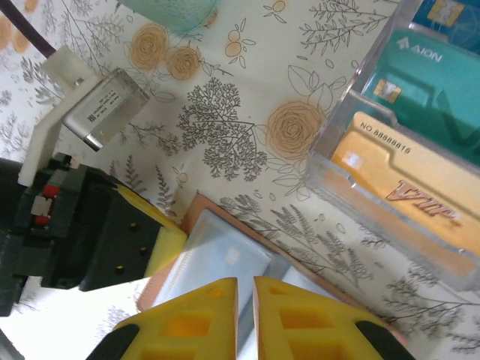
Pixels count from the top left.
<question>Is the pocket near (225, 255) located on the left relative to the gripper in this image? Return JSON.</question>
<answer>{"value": true}</answer>
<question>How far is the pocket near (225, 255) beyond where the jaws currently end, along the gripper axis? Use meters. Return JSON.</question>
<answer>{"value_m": 0.088}</answer>
